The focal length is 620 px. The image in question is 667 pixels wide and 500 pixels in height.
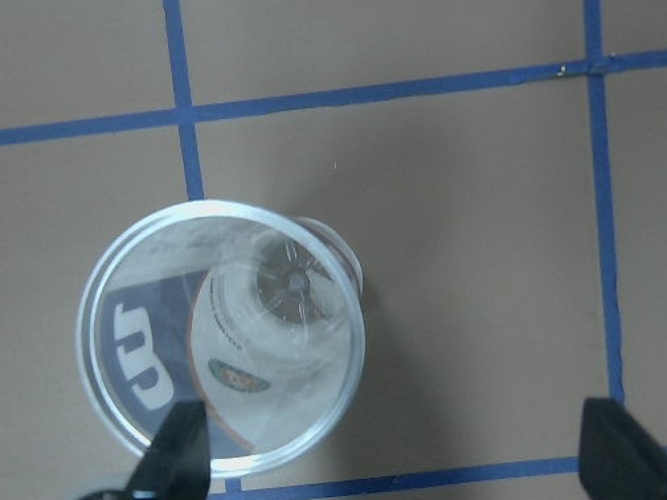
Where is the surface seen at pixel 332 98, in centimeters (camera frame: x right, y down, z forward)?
(0.0, -8.8, 36.3)

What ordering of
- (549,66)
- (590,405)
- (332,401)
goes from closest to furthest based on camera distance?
(590,405) → (332,401) → (549,66)

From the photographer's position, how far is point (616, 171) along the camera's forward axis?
0.358 m

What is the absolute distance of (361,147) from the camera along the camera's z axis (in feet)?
1.192

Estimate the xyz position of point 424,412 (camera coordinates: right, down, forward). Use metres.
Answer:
(0.054, 0.097, 0.368)

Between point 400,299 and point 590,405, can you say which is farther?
point 400,299

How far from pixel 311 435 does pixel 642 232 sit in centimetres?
25.3

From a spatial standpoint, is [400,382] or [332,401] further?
[400,382]

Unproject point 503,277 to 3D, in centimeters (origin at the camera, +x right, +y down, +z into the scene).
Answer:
(10.0, 1.6, 36.3)

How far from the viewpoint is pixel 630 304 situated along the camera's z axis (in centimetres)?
36.1

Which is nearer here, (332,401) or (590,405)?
(590,405)

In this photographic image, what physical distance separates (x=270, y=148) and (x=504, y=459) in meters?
0.232

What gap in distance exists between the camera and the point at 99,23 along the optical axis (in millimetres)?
368

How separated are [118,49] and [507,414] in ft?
1.033

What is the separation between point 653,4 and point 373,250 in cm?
21.2

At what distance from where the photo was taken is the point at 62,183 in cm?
37.2

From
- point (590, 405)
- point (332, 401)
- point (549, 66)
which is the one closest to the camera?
point (590, 405)

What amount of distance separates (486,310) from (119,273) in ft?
0.730

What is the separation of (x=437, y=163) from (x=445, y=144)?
12 mm

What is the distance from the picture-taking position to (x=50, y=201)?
37.3cm

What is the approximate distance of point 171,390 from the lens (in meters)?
0.230

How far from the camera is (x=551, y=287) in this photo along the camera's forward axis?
0.362 metres

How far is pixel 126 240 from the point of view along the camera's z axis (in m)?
0.212
